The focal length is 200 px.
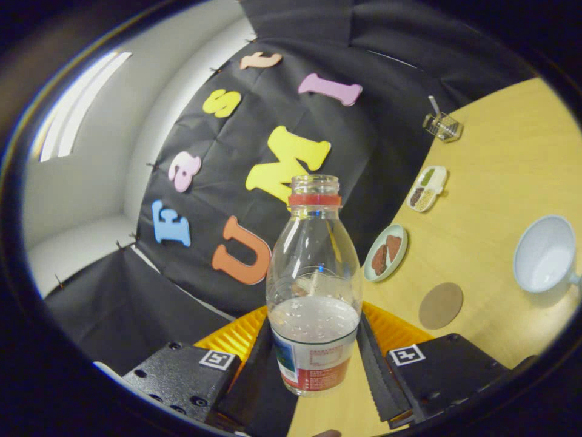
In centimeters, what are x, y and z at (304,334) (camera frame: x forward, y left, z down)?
(8.5, -0.5, 6.8)

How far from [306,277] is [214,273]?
3.187 feet

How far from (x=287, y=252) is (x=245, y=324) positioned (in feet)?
0.187

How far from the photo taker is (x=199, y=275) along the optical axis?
94.9 cm

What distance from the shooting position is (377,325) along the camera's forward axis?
8.8 centimetres

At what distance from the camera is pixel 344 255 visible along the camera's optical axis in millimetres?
96

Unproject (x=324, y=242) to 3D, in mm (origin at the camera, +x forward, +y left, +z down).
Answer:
(96, -16, 13)

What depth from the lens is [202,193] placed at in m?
0.851

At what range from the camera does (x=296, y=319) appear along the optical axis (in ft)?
0.290

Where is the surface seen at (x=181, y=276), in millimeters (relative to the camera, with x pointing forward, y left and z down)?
(969, 636, 365)

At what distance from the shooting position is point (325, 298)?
9.0 cm

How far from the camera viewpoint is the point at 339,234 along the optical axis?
0.098 meters

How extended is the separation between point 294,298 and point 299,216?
0.048 meters

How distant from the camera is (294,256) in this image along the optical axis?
0.316ft

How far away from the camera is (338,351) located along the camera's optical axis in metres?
0.086
